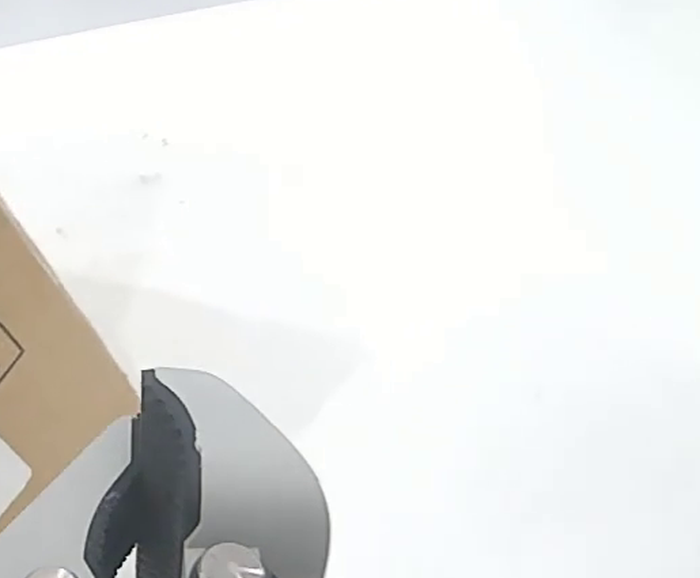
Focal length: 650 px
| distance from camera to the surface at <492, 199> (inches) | 13.8 |
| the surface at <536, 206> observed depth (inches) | 13.5 |
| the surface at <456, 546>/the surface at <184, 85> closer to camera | surface at <456, 546> |
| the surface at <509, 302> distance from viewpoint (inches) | 12.2 |
